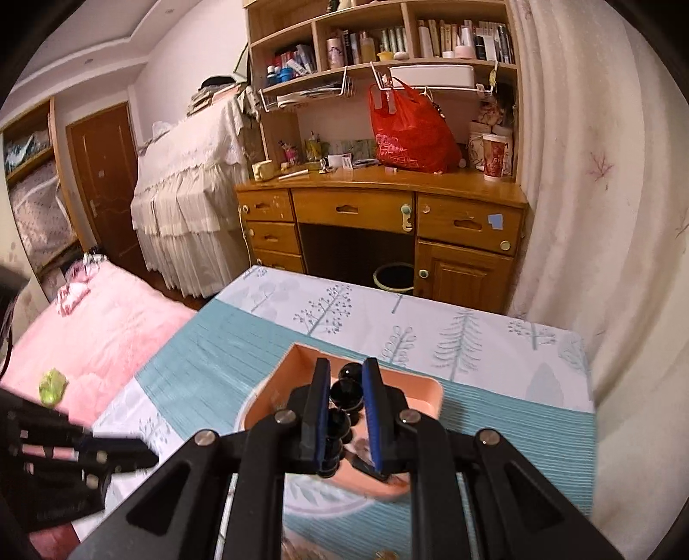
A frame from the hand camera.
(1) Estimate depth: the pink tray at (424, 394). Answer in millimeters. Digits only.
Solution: 262
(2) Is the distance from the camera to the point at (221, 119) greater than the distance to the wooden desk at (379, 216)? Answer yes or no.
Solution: yes
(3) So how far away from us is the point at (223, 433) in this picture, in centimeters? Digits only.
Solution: 25.9
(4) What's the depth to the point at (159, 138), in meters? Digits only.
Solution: 1.388
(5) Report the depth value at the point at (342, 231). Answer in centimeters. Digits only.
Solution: 126.9
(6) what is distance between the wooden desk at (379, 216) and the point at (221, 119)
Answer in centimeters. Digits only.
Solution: 98.4
